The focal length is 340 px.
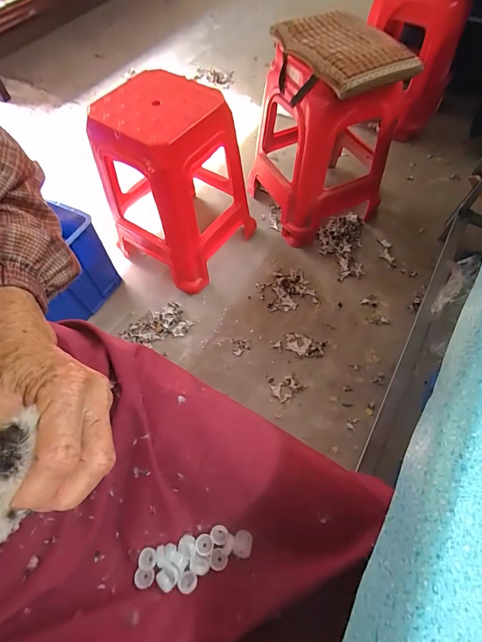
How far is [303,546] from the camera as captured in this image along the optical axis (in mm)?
289

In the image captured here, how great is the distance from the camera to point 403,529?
18.6 centimetres

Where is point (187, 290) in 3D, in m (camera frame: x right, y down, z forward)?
(-0.181, -0.102, 1.150)

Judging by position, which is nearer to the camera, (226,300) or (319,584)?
(319,584)

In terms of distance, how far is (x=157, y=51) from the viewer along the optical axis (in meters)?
1.94

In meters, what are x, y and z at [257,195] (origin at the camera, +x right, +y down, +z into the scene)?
(0.069, -0.524, 1.412)

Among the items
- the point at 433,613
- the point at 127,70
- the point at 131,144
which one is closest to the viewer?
the point at 433,613

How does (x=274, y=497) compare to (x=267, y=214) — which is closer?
(x=274, y=497)

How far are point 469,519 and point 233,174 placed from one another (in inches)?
43.30

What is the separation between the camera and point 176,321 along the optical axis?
109.6cm

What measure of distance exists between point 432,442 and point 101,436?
0.656ft

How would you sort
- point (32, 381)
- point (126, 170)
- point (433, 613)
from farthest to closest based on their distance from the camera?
1. point (126, 170)
2. point (32, 381)
3. point (433, 613)

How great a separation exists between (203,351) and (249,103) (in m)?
1.34

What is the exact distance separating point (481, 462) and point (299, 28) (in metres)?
1.23

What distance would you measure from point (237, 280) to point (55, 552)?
976mm

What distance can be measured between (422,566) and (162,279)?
113.0cm

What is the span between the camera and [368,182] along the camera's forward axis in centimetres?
114.4

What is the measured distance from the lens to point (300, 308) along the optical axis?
44.65 inches

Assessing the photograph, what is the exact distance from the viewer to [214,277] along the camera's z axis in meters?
1.19

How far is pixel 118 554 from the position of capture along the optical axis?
1.021ft

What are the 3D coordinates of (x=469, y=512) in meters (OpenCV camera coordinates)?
(0.118, 0.099, 0.175)

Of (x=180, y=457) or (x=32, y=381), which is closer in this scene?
(x=32, y=381)

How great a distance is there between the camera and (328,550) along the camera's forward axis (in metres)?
0.28
